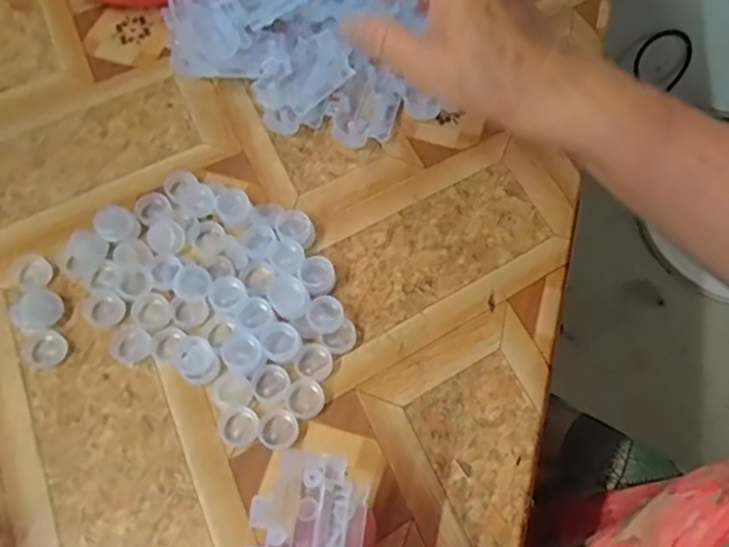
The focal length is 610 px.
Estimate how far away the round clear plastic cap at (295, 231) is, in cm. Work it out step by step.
Edge pixels: (275, 217), (315, 238)
True span ≈ 2.7 cm
Span in pixels = √((315 − 275)² + (238 − 217)²) = 45 px
Depth = focal length × true span / span in pixels = 610 × 2.7 / 45 = 36.6 cm
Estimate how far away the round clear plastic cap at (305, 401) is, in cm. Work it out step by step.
Edge pixels: (305, 377), (305, 420)
True span ≈ 2.3 cm
Span in pixels = 420 − 377 = 43 px
Depth = focal length × true span / span in pixels = 610 × 2.3 / 43 = 32.6 cm
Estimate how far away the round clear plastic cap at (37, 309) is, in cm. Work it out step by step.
Edge pixels: (9, 309), (65, 309)
True span ≈ 3.1 cm
Span in pixels = 65 − 9 = 56 px
Depth = focal length × true span / span in pixels = 610 × 3.1 / 56 = 33.8 cm
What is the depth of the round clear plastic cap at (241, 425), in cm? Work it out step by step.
Edge pixels: (239, 406), (239, 449)
True span ≈ 2.3 cm
Span in pixels = 449 − 406 = 43 px
Depth = focal length × true span / span in pixels = 610 × 2.3 / 43 = 32.6 cm
